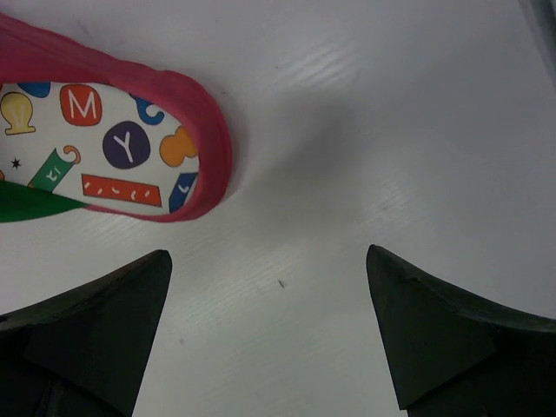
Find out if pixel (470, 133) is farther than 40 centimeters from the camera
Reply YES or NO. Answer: NO.
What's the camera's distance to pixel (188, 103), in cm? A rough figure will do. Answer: The depth of pixel (188, 103) is 17 centimeters.
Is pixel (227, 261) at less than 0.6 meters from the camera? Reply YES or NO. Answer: YES.
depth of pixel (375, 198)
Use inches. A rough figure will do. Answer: Pixel (375, 198) lies at roughly 8 inches from the camera.
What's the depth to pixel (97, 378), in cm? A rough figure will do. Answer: Pixel (97, 378) has a depth from the camera of 9 centimeters.
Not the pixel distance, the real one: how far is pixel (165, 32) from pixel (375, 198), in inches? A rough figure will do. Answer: Measured point to point, pixel (165, 32) and pixel (375, 198) are 6 inches apart.
